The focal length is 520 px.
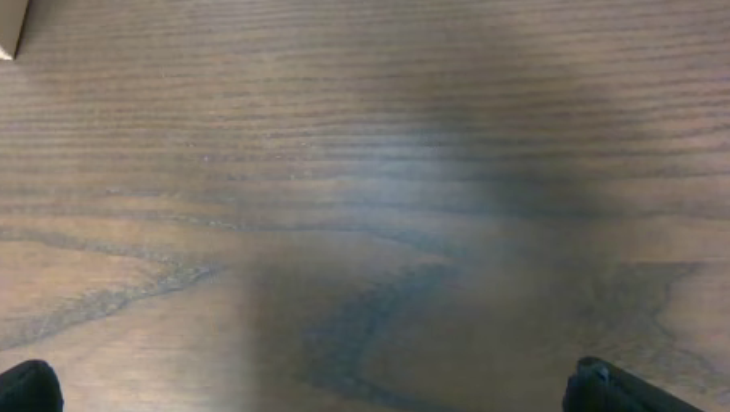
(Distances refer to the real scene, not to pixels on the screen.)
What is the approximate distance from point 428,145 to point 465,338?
0.07 m

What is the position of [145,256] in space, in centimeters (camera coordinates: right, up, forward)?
(-8.0, -1.9, 18.3)

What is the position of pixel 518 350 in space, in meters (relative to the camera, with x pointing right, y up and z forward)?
(0.049, -0.046, 0.173)

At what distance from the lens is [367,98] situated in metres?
0.21

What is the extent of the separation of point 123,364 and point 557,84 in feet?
0.62

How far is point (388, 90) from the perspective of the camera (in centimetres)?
20.9

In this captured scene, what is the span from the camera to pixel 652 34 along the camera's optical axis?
219mm

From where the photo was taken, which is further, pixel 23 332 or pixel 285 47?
pixel 285 47

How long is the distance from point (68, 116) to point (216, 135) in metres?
0.07

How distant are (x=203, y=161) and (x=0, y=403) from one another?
13.2cm

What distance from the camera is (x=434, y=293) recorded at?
0.18 m

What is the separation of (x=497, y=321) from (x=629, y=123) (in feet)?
0.30

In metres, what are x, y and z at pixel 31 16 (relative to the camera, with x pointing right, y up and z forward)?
(-0.153, 0.087, 0.224)

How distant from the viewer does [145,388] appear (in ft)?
0.55

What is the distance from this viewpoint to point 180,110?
20.6 cm

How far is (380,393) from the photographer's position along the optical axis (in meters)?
0.17

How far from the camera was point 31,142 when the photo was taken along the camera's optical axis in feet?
0.66

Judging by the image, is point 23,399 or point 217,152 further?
point 217,152

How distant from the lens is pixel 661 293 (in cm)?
18.1

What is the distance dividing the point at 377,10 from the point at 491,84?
2.29 inches

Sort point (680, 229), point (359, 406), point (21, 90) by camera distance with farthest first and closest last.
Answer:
point (21, 90) → point (680, 229) → point (359, 406)

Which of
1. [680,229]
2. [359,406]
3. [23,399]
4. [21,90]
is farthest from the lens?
[21,90]

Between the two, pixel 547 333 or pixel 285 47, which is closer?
pixel 547 333
